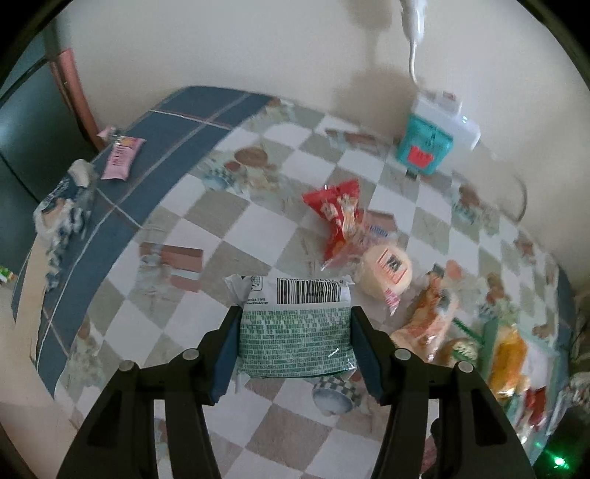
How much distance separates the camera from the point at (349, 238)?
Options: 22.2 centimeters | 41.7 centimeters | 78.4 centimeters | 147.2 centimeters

22.2 centimeters

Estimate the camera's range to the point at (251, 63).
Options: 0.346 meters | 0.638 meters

0.346 meters

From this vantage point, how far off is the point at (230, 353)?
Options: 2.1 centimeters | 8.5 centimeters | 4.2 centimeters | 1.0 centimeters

8.5 centimeters

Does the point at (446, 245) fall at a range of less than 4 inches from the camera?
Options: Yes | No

No

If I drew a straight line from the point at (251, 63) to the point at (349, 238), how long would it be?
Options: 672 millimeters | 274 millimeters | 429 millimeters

429 millimeters

